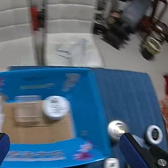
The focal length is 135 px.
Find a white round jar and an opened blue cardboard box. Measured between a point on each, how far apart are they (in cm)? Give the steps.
White round jar: at (55, 107), depth ≈ 39.6 cm
Opened blue cardboard box: at (85, 103), depth ≈ 38.0 cm
Offset across the image ≈ 8.5 cm
Depth offset = 39.6 − 38.0 = 1.6 cm
Distance = √(offset across the image² + depth offset²) = √(8.5² + 1.6²) = 8.6 cm
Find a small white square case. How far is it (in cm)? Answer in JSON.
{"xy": [110, 163], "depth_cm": 36.3}
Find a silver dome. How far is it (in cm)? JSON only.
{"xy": [117, 128], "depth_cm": 38.1}
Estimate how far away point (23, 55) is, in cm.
92.6
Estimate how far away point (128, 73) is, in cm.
54.0
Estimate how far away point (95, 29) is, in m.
1.799
